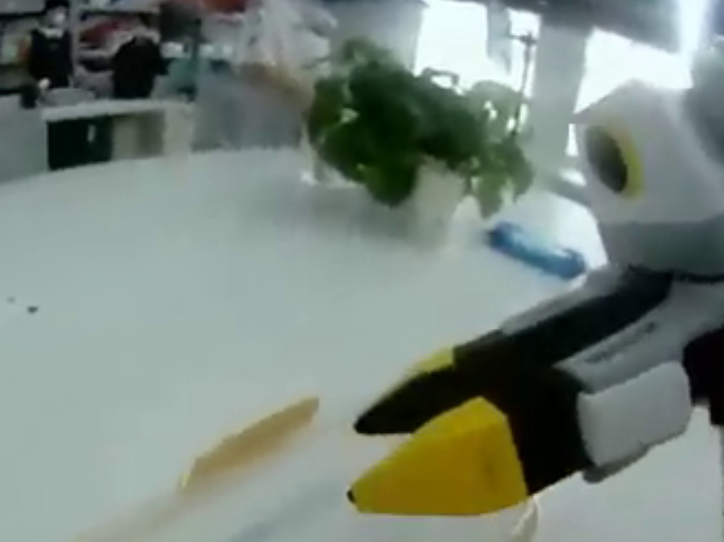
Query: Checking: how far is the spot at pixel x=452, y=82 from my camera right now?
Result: I'd say 0.701 metres.
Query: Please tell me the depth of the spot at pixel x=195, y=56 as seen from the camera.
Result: Roughly 3.422 metres.
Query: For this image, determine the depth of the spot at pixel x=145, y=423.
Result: It's roughly 0.255 metres from the lens.
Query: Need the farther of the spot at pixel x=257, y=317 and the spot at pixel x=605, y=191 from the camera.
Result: The spot at pixel x=257, y=317, by depth.
